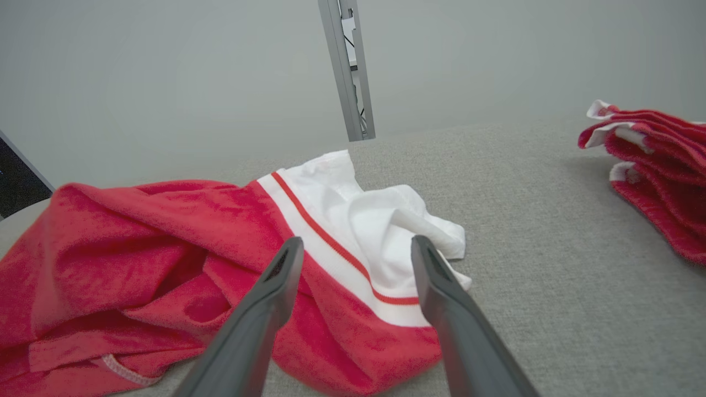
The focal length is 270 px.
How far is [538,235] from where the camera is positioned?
171mm

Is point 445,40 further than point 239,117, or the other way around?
point 239,117

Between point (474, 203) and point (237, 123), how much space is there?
636 millimetres

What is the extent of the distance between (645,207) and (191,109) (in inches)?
31.60

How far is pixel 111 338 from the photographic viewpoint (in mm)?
134

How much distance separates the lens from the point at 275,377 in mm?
134

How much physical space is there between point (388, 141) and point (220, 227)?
0.258m

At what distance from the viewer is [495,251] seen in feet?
0.546

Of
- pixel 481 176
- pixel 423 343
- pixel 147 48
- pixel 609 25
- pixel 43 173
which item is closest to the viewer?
pixel 423 343

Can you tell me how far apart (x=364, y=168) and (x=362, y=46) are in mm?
403

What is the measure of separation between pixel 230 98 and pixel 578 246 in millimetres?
701

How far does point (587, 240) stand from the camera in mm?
161

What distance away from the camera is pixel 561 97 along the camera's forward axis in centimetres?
56.4

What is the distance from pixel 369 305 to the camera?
12.0cm

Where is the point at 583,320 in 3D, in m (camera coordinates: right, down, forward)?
(0.113, 0.049, 0.127)

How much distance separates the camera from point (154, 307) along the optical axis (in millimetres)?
130

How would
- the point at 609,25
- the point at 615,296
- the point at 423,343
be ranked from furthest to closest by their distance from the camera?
the point at 609,25 > the point at 615,296 > the point at 423,343

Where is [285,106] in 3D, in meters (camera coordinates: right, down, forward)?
(-0.151, -0.266, 0.634)

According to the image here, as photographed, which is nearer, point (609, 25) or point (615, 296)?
point (615, 296)

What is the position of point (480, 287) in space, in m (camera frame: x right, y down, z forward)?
(0.072, 0.038, 0.150)

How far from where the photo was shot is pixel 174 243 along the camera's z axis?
14.5 centimetres

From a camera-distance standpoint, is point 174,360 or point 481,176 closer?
point 174,360

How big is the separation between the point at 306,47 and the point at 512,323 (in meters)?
0.612
